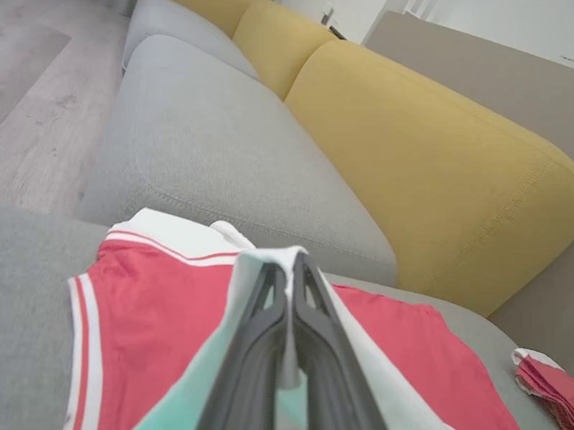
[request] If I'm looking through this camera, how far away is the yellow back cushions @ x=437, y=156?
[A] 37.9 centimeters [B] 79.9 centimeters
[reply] [B] 79.9 centimeters
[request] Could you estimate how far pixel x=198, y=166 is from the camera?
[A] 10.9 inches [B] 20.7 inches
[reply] [B] 20.7 inches
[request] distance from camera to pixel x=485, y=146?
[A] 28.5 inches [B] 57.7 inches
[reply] [A] 28.5 inches
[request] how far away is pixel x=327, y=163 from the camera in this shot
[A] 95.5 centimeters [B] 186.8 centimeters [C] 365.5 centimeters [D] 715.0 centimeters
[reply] [A] 95.5 centimeters
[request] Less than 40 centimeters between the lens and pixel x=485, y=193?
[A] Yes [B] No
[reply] [B] No
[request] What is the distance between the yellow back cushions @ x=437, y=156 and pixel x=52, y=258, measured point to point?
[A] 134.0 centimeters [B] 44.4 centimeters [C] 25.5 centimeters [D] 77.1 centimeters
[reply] [D] 77.1 centimeters
